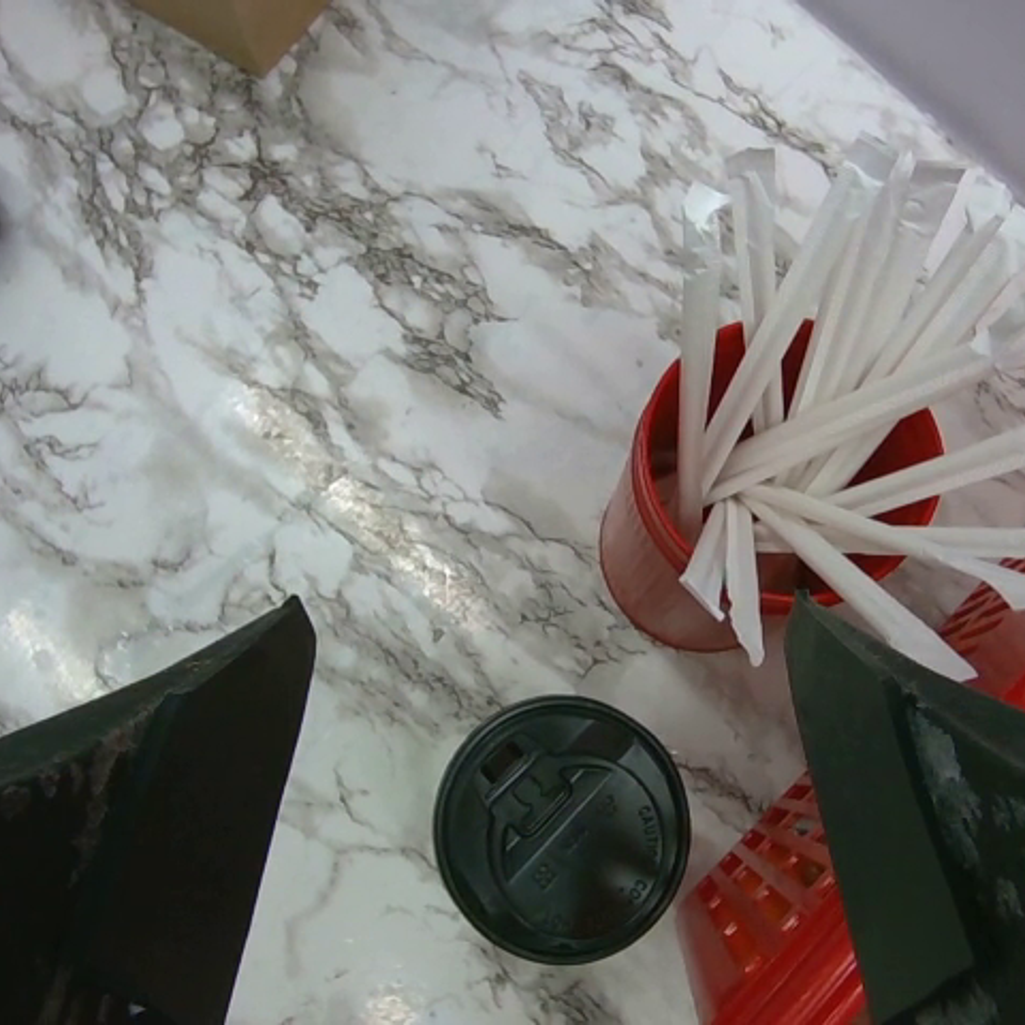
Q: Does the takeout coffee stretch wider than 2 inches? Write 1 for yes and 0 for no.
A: 1
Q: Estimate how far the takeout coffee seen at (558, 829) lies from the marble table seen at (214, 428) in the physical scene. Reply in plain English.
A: As the crow flies, the marble table to the takeout coffee is 11.0 inches.
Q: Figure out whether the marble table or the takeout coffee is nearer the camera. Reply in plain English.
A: Comparing the takeout coffee with the marble table, the nearer to the camera is the takeout coffee.
